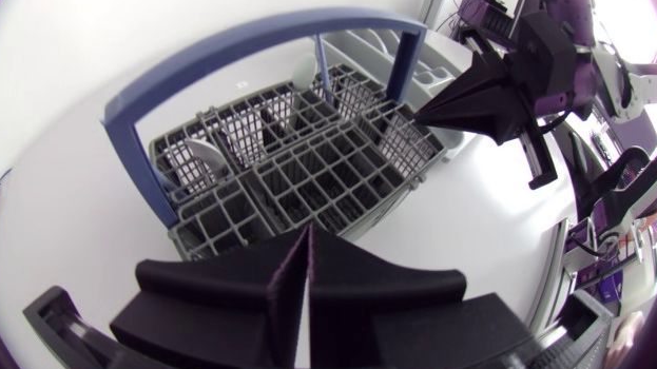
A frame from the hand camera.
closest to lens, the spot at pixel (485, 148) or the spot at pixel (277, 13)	The spot at pixel (485, 148).
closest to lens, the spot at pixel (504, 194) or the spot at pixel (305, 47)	The spot at pixel (504, 194).
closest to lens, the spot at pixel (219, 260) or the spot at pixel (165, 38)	The spot at pixel (219, 260).
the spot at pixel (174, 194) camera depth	5.2 inches.
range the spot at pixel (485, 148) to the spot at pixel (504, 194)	4.1 inches.
